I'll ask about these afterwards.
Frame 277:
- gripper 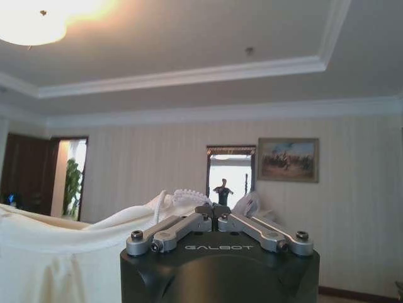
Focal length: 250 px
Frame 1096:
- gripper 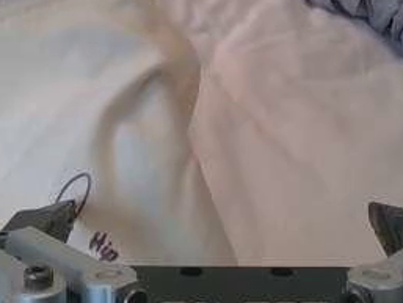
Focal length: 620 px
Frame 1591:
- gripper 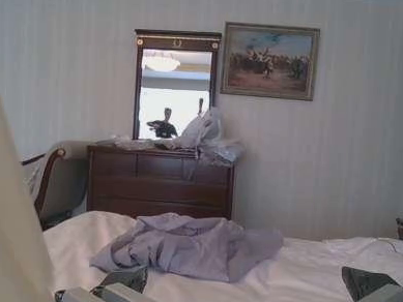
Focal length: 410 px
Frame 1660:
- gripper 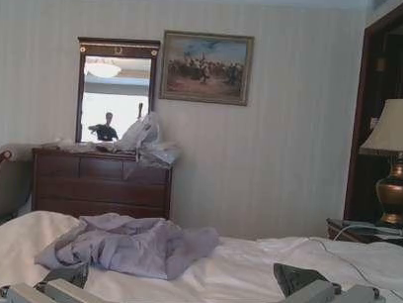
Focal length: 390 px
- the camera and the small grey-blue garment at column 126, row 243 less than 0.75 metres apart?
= No
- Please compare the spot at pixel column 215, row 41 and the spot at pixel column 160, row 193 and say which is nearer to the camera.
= spot at pixel column 160, row 193
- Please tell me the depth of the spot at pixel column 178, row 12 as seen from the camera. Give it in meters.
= 3.57
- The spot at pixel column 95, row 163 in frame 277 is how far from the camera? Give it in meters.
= 4.47
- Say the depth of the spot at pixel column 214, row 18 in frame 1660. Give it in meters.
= 3.58
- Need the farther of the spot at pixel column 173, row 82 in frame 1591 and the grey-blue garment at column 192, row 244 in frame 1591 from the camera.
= spot at pixel column 173, row 82 in frame 1591
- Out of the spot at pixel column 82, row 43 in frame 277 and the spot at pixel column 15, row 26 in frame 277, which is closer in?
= spot at pixel column 15, row 26 in frame 277
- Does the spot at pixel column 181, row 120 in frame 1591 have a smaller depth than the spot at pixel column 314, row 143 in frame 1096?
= No
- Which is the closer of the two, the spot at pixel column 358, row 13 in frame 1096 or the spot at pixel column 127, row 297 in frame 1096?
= spot at pixel column 127, row 297 in frame 1096
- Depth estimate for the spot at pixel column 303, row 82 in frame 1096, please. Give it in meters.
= 0.65
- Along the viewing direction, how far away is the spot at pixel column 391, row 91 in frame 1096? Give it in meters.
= 0.73
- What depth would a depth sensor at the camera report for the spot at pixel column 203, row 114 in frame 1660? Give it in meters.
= 3.59
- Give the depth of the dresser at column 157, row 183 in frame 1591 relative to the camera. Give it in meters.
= 3.18
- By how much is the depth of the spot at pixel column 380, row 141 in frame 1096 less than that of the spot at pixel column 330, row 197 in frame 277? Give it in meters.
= 2.58
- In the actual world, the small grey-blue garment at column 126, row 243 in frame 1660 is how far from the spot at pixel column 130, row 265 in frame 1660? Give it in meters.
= 0.07
